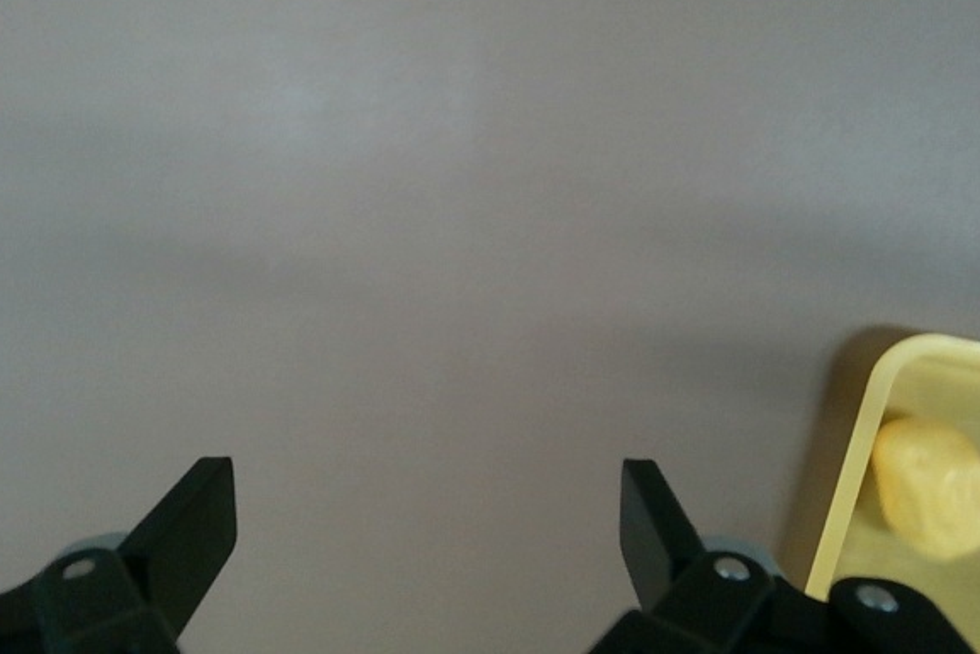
How close are the fingertips to the potato, distance-wise?
(a) 0.793 metres
(b) 0.410 metres
Answer:
b
